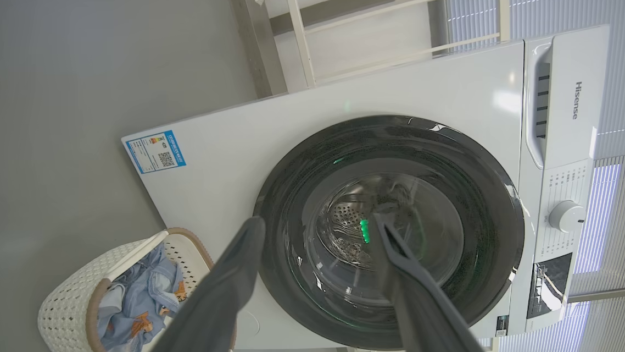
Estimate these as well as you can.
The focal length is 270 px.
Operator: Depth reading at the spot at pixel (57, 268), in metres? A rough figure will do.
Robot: The spot at pixel (57, 268) has a depth from the camera of 0.39 m.
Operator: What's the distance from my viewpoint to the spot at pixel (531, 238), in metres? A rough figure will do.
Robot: Seen from the camera, the spot at pixel (531, 238) lies at a depth of 0.45 m.
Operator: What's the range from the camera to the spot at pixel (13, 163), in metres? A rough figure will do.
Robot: The spot at pixel (13, 163) has a depth from the camera of 0.36 m.
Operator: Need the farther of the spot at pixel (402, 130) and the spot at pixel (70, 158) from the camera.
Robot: In terms of distance to the camera, between the spot at pixel (402, 130) and the spot at pixel (70, 158) the larger belongs to the spot at pixel (70, 158).
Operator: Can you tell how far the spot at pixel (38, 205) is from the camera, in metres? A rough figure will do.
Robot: From the viewpoint of this photo, the spot at pixel (38, 205) is 0.39 m away.
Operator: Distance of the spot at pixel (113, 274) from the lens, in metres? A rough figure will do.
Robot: The spot at pixel (113, 274) sits 0.34 m from the camera.
